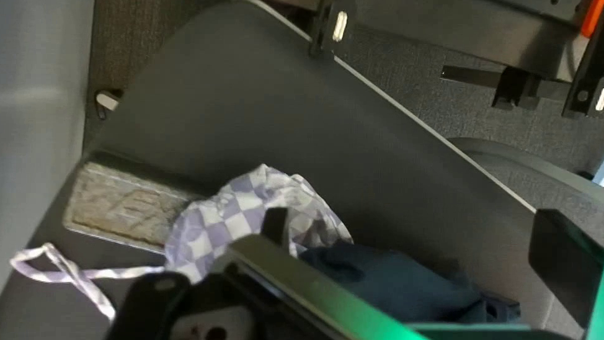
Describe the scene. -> A purple-and-white checked cloth item with a thin strap lies on a dark gray surface, next to a flat, textured rectangular object and some dark navy fabric. Black gripper parts, with a green glow at the lower right, fill the bottom edge. Dark gray carpet and black metal parts are visible beyond the surface.
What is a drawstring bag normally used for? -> It is used for holding and carrying small belongings.
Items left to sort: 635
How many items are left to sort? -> 635 items
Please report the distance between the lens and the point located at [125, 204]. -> roughly 312 mm
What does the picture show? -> It shows a gripper's view of a checked cloth item, dark fabric and a flat rectangular object on a dark gray surface.
